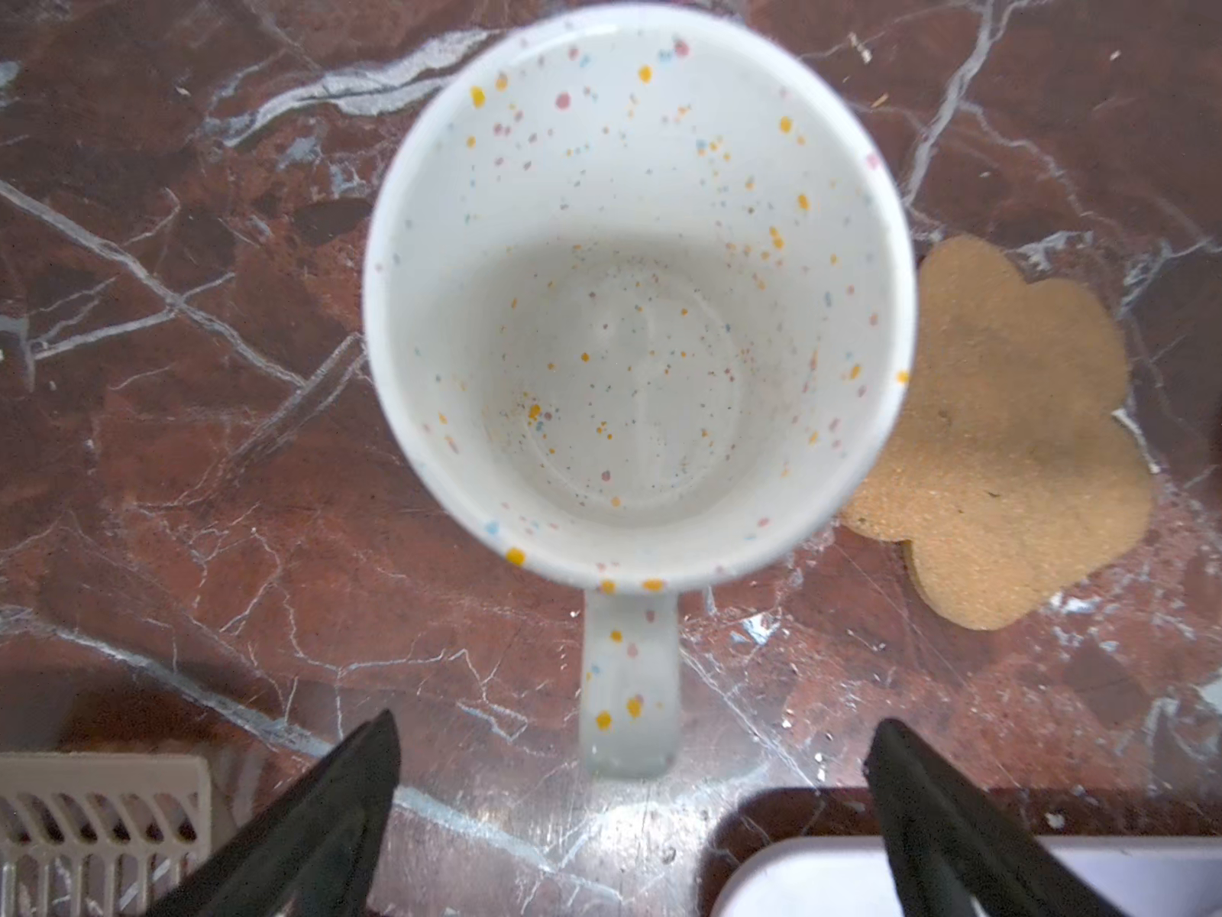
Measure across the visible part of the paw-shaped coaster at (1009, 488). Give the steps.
Real size ≈ 12.1 cm
Edges: (961, 625), (1070, 282)
Size in the image = √((1070 - 961)² + (625 - 282)²) = 360 px
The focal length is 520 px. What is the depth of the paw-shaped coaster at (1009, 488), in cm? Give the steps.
Depth = focal length · real size / size in the image = 520 · 12.1 / 360 = 17.5 cm
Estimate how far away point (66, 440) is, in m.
0.177
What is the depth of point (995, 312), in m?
0.183
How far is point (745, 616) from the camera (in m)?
0.183
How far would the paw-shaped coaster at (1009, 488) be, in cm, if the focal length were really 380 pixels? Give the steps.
Depth = focal length · real size / size in the image = 380 · 12.1 / 360 = 12.8 cm
